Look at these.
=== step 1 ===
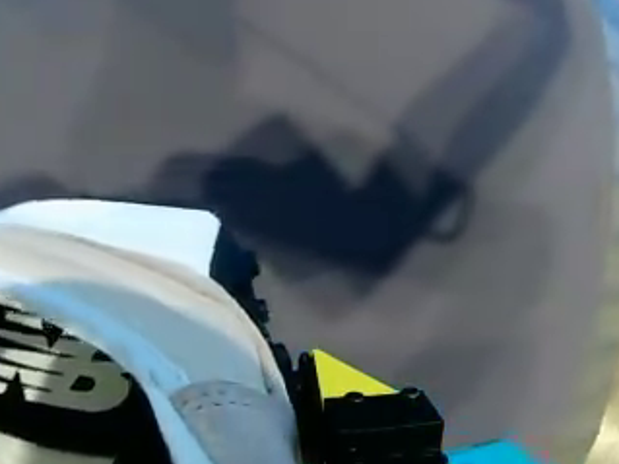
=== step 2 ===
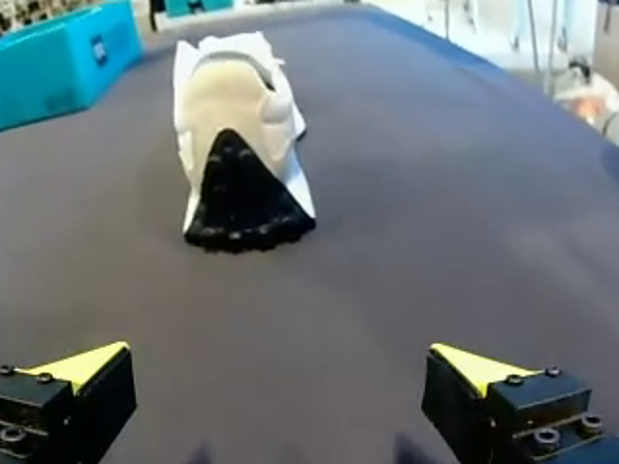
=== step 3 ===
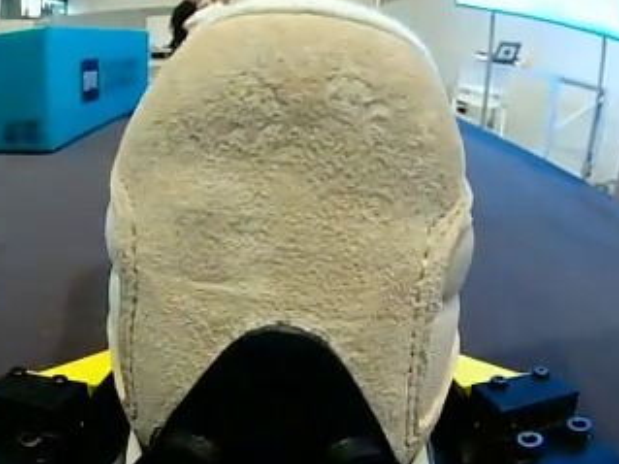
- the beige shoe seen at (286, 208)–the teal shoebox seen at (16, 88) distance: 43.7 centimetres.
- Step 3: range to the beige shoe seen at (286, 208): 6.8 centimetres.
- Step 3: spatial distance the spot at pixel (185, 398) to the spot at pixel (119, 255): 2.9 centimetres.
